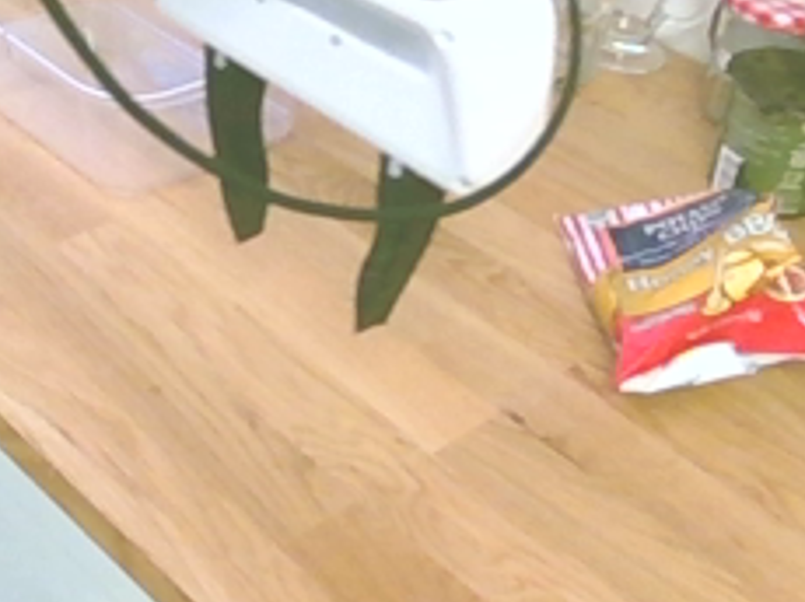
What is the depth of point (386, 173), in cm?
53.6
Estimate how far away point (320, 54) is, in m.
0.53
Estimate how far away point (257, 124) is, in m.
0.60
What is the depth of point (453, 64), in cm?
47.2
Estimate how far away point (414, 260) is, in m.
0.57
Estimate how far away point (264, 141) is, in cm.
61.1
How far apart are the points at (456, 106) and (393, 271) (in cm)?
10.1
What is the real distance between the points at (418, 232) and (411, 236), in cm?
0.4
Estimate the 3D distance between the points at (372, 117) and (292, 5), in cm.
5.6
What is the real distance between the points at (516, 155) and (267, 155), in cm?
15.6
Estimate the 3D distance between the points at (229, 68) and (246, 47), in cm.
2.8
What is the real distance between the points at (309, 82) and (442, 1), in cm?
9.5
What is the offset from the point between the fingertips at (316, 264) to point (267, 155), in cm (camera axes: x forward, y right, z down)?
0.3, -2.2, -4.9
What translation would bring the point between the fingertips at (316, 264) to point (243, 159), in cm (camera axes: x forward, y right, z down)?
-0.7, -3.3, -4.7
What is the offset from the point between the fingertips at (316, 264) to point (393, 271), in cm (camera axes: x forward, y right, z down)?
-5.1, 3.1, 0.5
